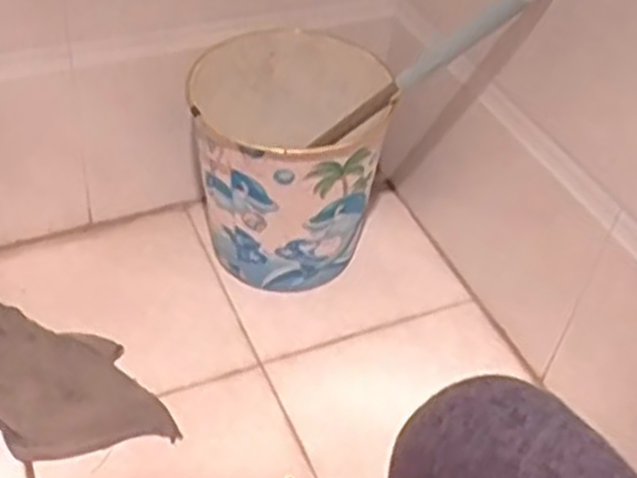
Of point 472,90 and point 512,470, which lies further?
point 472,90

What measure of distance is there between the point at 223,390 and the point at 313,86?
422 millimetres

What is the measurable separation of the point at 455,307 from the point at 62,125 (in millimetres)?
580

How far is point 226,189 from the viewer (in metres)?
1.02

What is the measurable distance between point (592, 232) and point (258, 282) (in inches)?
17.51

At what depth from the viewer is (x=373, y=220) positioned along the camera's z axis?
1.29 metres

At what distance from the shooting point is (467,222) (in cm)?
117.1

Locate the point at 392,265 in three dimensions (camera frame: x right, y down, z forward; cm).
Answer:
(10.6, 3.8, 122.4)

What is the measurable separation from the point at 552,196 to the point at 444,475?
626 mm

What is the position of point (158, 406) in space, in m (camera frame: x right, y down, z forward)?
(-0.190, 0.200, 0.995)

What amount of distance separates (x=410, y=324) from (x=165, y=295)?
330 millimetres

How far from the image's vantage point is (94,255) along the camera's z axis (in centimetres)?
115.2

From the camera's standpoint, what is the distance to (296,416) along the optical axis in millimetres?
997

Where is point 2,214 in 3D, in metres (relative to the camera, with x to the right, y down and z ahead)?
(-0.431, -0.034, 1.133)

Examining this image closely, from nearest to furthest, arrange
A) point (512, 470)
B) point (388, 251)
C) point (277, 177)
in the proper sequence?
point (512, 470), point (277, 177), point (388, 251)

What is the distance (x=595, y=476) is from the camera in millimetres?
392

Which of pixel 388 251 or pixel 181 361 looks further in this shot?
pixel 388 251

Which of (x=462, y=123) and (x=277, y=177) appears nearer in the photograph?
(x=277, y=177)

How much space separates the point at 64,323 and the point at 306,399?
12.95 inches

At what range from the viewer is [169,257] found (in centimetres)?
116.9

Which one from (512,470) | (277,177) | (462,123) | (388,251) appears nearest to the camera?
(512,470)

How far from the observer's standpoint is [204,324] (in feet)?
3.61

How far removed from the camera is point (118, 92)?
3.552 feet
